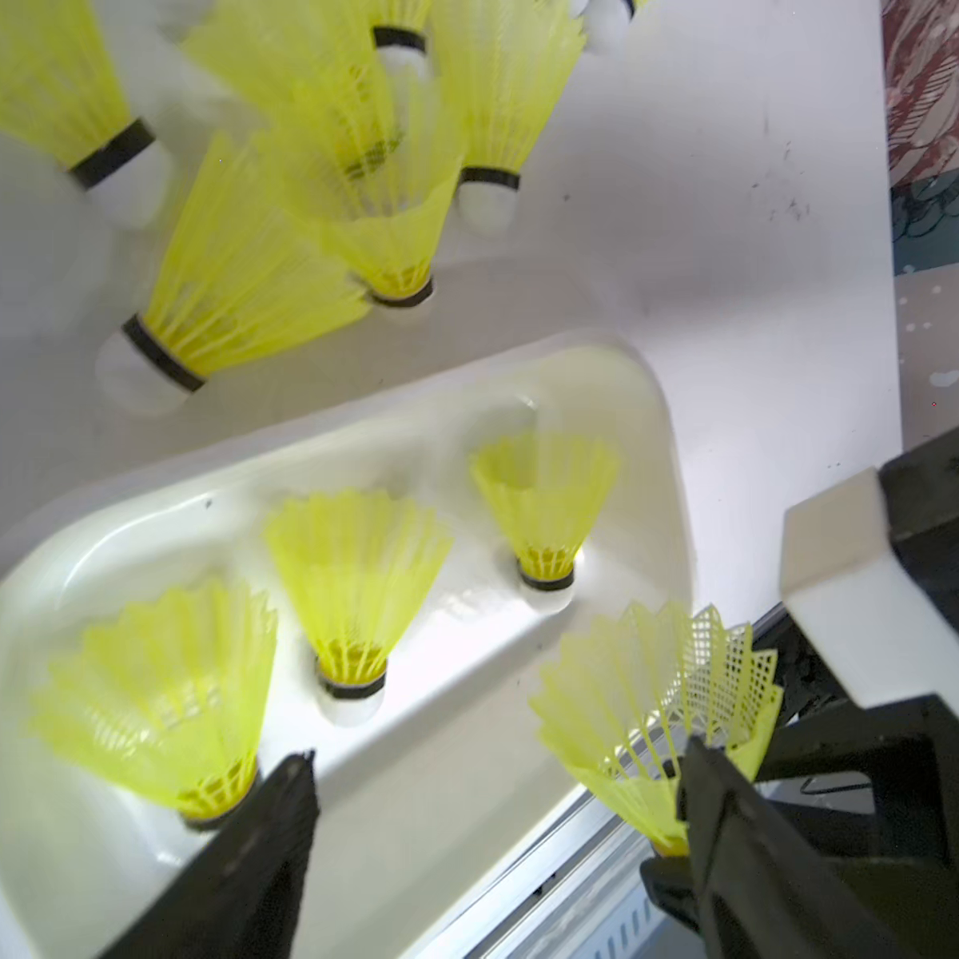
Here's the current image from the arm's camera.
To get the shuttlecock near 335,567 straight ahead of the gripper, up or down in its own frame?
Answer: Down.
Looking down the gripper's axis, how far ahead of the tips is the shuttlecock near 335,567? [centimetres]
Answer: 8.9 centimetres.
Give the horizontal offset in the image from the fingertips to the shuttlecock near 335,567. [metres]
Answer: 0.059 metres left.
